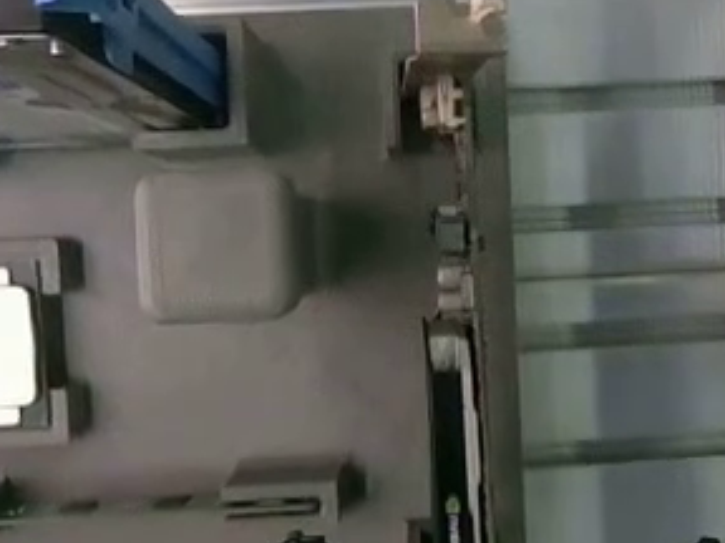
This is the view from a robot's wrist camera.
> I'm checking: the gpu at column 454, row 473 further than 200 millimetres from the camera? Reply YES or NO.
YES
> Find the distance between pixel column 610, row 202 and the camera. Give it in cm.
32.7 centimetres
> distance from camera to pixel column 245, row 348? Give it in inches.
13.0 inches
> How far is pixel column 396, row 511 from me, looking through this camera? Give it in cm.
32.9 centimetres
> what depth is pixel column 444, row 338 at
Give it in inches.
10.0 inches
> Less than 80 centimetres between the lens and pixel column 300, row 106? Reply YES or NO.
YES
